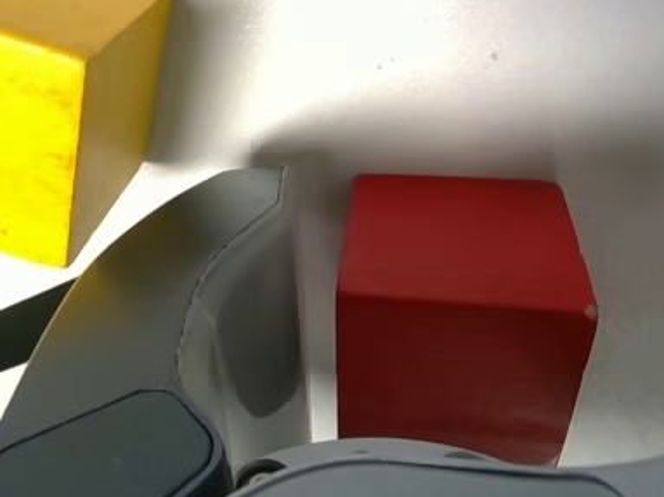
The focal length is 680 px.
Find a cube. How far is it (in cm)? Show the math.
Position in the image: (465, 312)
Edge pixels: (337, 313), (595, 324)
Size in the image = √((595 − 337)² + (324 − 313)²) = 258 px
Physical size ≈ 4.0 cm
Distance from the camera = focal length × physical size ÷ size in the image = 680 × 4.0 ÷ 258 = 10.5 cm
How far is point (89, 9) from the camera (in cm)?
10.5
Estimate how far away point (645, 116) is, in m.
0.122
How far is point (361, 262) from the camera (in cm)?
11.5
